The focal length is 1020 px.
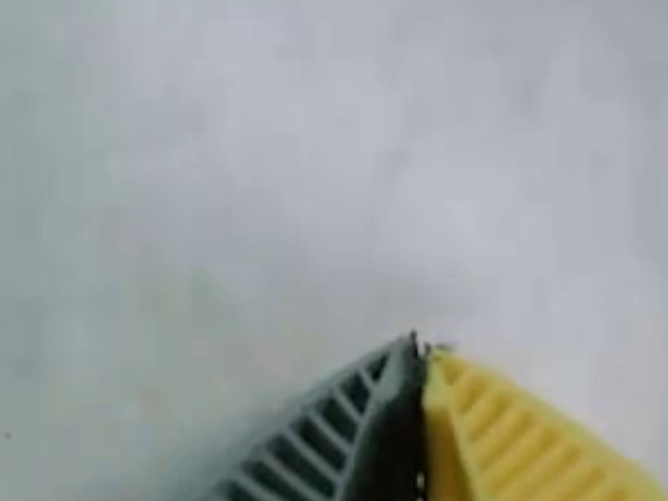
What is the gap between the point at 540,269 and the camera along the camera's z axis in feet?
0.481

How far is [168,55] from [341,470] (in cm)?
8.0

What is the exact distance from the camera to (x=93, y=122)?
0.161m

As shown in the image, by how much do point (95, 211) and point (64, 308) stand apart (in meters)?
0.015

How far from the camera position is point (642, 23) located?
5.87 inches

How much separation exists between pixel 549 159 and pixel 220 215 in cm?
5.0

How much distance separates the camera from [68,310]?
0.157 meters

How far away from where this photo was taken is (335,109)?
6.10 inches

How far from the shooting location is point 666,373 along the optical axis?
0.142 metres

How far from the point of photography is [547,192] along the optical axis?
148 millimetres

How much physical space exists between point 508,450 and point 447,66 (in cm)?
6.7

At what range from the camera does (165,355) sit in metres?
0.154

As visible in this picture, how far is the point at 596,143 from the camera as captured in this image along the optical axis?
148mm

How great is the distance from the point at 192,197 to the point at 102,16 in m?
0.033

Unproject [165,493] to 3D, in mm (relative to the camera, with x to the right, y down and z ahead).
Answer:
(-23, 34, 151)

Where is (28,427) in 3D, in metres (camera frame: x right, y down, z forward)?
(-0.043, 0.025, 0.155)

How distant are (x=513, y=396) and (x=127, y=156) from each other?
74 mm

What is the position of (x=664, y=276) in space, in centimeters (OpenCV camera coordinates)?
(4.8, 0.4, 14.4)
